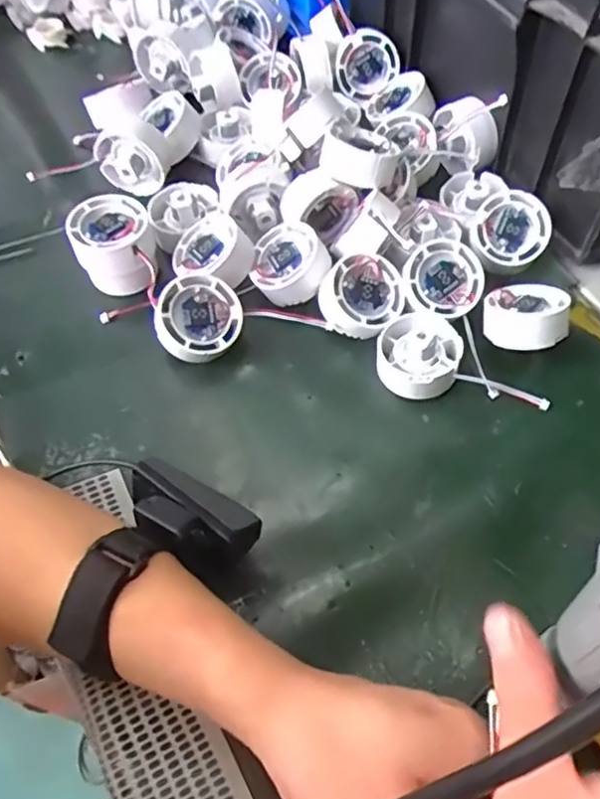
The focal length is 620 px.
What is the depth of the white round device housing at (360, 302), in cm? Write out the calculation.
Edges: (317, 297), (405, 297)
Physical span ≈ 6.0 cm
Span in the image = 405 - 317 = 88 px
Depth = focal length · physical span / span in the image = 620 · 6.0 / 88 = 42.3 cm
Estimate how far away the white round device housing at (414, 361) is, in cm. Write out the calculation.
Edges: (419, 311), (419, 401)
Physical span ≈ 6.0 cm
Span in the image = 401 - 311 = 90 px
Depth = focal length · physical span / span in the image = 620 · 6.0 / 90 = 41.3 cm
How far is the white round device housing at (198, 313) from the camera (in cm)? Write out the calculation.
Edges: (153, 319), (244, 319)
Physical span ≈ 6.1 cm
Span in the image = 244 - 153 = 91 px
Depth = focal length · physical span / span in the image = 620 · 6.1 / 91 = 41.6 cm
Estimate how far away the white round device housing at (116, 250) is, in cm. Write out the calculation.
Edges: (112, 193), (112, 297)
Physical span ≈ 7.3 cm
Span in the image = 297 - 193 = 104 px
Depth = focal length · physical span / span in the image = 620 · 7.3 / 104 = 43.5 cm
